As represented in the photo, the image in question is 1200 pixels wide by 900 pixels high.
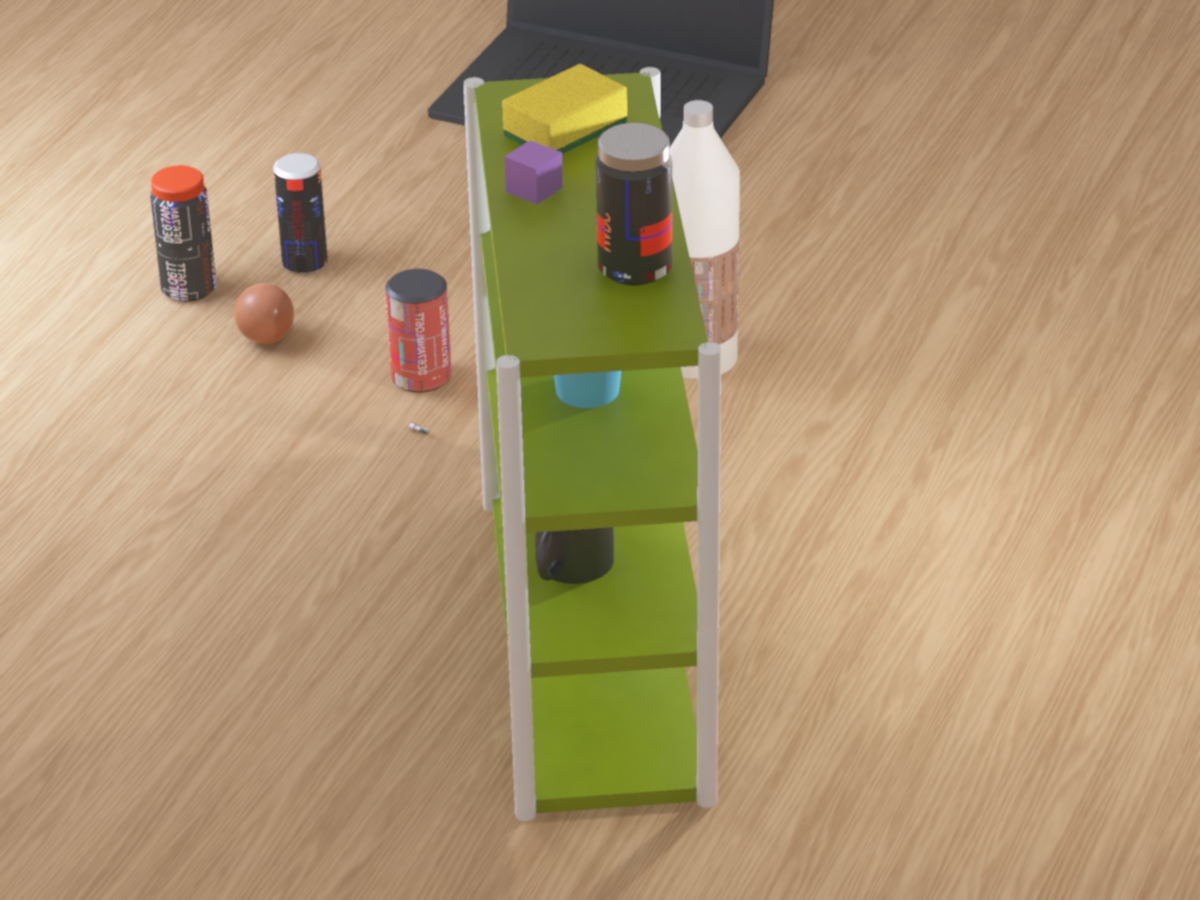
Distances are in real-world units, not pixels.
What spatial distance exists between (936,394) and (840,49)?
0.775 metres

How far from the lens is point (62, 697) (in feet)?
9.818

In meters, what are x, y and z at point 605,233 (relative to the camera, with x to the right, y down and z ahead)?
(0.005, -0.181, 2.627)

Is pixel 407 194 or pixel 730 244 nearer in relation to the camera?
pixel 730 244

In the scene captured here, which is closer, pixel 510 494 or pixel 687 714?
pixel 510 494

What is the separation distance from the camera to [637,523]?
2.669m

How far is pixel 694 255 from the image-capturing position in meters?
3.319

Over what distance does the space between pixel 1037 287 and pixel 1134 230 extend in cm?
17.3

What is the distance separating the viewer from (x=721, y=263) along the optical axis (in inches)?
131.22

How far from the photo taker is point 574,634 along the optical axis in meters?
2.779

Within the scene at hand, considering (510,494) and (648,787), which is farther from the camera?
(648,787)

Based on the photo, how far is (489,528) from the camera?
3.198 m

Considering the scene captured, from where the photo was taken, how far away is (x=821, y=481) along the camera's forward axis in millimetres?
3255

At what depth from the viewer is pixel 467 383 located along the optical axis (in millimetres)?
3410

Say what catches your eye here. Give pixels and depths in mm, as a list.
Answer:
- can [300, 213]: 3541 mm

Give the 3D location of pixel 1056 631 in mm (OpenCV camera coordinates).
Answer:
(443, 176, 3050)

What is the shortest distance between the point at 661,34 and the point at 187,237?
0.767 m

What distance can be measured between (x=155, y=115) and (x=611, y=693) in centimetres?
126.8
